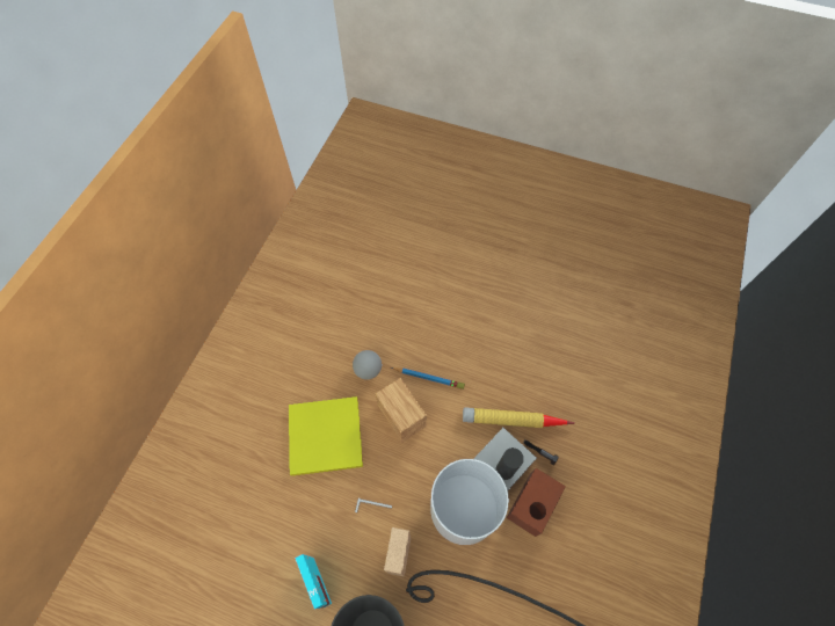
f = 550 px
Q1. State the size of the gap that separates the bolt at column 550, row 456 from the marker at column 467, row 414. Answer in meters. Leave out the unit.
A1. 0.016

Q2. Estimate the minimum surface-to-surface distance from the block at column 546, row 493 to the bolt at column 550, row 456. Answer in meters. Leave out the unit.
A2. 0.024

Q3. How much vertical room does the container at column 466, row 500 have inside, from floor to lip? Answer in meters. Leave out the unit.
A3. 0.085

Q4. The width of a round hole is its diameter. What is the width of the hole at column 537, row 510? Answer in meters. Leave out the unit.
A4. 0.020

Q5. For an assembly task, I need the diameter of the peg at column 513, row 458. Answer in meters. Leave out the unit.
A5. 0.023

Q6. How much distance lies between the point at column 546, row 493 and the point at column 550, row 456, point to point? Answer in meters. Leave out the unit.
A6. 0.062

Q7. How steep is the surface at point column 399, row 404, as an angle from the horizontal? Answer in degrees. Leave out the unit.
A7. 0

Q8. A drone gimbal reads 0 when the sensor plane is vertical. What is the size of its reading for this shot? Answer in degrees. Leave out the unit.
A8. 63

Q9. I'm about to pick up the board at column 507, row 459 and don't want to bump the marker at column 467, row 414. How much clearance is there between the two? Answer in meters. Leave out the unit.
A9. 0.005

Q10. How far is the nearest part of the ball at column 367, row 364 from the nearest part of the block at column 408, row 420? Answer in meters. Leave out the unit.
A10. 0.031

